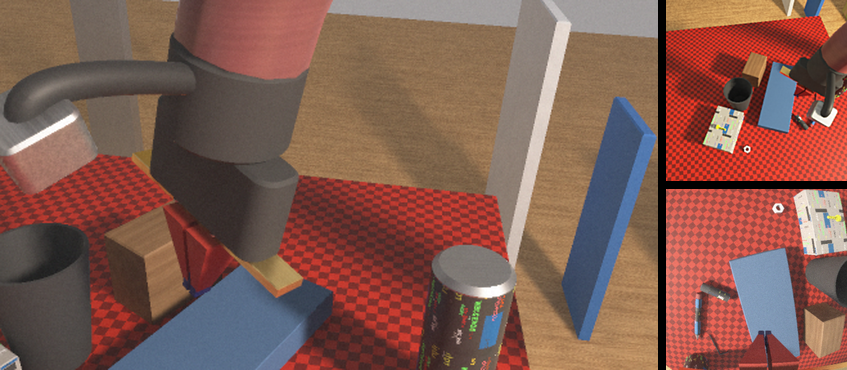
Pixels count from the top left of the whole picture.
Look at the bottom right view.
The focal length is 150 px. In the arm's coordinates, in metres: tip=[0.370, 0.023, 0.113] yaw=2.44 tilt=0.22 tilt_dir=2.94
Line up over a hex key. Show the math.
Hex key: at (716, 347)
Where the gripper would land: (748, 303)
Error right in the picture ≈ -0.063 m
Error up in the picture ≈ -0.094 m
Picture right, in the arm's axes = (cos(yaw), sin(yaw)) = (cos(2.44), sin(2.44)) = (-0.764, 0.645)
Picture up, in the arm's axes = (-sin(yaw), cos(yaw)) = (-0.645, -0.764)
Move = error right · picture right + error up · picture up = -0.063 · (-0.764, 0.645) + (-0.094) · (-0.645, -0.764) = (0.109, 0.031) m
Goal = tip + move = (0.370, 0.023) + (0.109, 0.031) = (0.479, 0.054) m
Length of the move = √(0.109² + 0.031²) = 0.113 m
Lined up before moving (within 0.02 m)? 0.113 ≥ 0.02, so no
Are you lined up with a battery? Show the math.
Battery: at (715, 291)
Where the gripper would land: (748, 303)
Error right in the picture ≈ -0.052 m
Error up in the picture ≈ 0.019 m
Picture right, in the arm's axes = (cos(yaw), sin(yaw)) = (cos(2.44), sin(2.44)) = (-0.764, 0.645)
Picture up, in the arm's axes = (-sin(yaw), cos(yaw)) = (-0.645, -0.764)
Move = error right · picture right + error up · picture up = -0.052 · (-0.764, 0.645) + 0.019 · (-0.645, -0.764) = (0.027, -0.048) m
Goal = tip + move = (0.370, 0.023) + (0.027, -0.048) = (0.397, -0.025) m
Length of the move = √(0.027² + (-0.048)²) = 0.055 m
Lined up (within 0.02 m)? 0.055 ≥ 0.02, so no
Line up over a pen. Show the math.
Pen: at (698, 314)
Where the gripper would land: (748, 303)
Error right in the picture ≈ -0.086 m
Error up in the picture ≈ -0.019 m
Picture right, in the arm's axes = (cos(yaw), sin(yaw)) = (cos(2.44), sin(2.44)) = (-0.764, 0.645)
Picture up, in the arm's axes = (-sin(yaw), cos(yaw)) = (-0.645, -0.764)
Move = error right · picture right + error up · picture up = -0.086 · (-0.764, 0.645) + (-0.019) · (-0.645, -0.764) = (0.078, -0.041) m
Goal = tip + move = (0.370, 0.023) + (0.078, -0.041) = (0.448, -0.018) m
Length of the move = √(0.078² + (-0.041)²) = 0.088 m
Lined up before moving (within 0.02 m)? 0.088 ≥ 0.02, so no
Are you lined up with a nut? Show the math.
Nut: at (780, 206)
Where the gripper would land: (748, 303)
Error right in the picture ≈ 0.060 m
Error up in the picture ≈ 0.162 m
Picture right, in the arm's axes = (cos(yaw), sin(yaw)) = (cos(2.44), sin(2.44)) = (-0.764, 0.645)
Picture up, in the arm's axes = (-sin(yaw), cos(yaw)) = (-0.645, -0.764)
Move = error right · picture right + error up · picture up = 0.060 · (-0.764, 0.645) + 0.162 · (-0.645, -0.764) = (-0.150, -0.085) m
Goal = tip + move = (0.370, 0.023) + (-0.150, -0.085) = (0.220, -0.062) m
Length of the move = √((-0.150)² + (-0.085)²) = 0.172 m
Lined up (within 0.02 m)? 0.172 ≥ 0.02, so no
